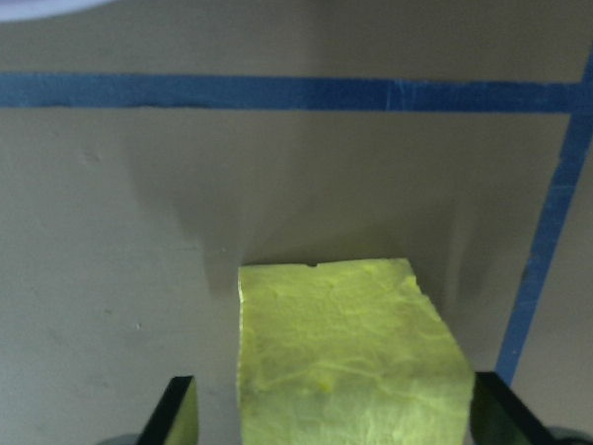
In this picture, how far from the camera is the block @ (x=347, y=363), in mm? Roughly 121mm.
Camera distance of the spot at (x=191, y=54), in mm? Roughly 130mm.
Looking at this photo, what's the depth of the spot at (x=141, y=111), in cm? Roughly 13.6cm.
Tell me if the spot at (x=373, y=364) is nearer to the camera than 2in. No.
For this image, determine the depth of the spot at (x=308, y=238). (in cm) Roughly 16.0cm.
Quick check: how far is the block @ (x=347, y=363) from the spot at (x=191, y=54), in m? Roughly 0.096m.
